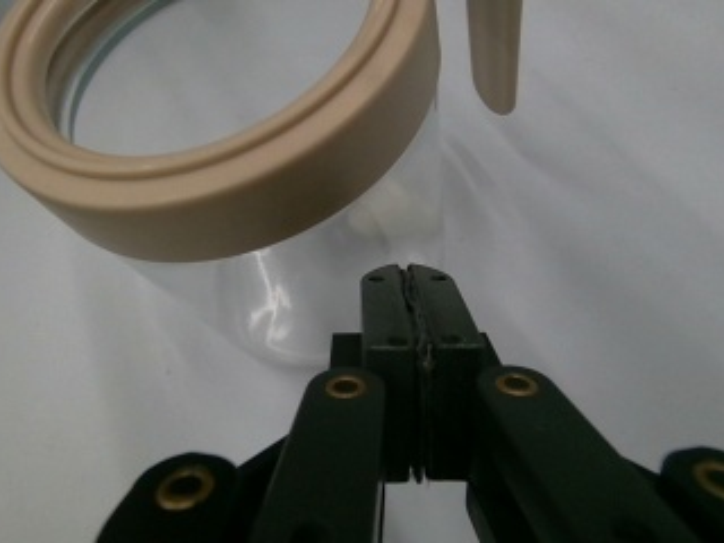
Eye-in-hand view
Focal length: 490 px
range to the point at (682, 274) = 5.7 inches.
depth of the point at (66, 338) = 6.7 inches.
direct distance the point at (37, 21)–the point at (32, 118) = 1.0 inches.
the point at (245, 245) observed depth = 3.2 inches.
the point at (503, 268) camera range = 6.0 inches.
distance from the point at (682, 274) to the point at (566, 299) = 1.3 inches.
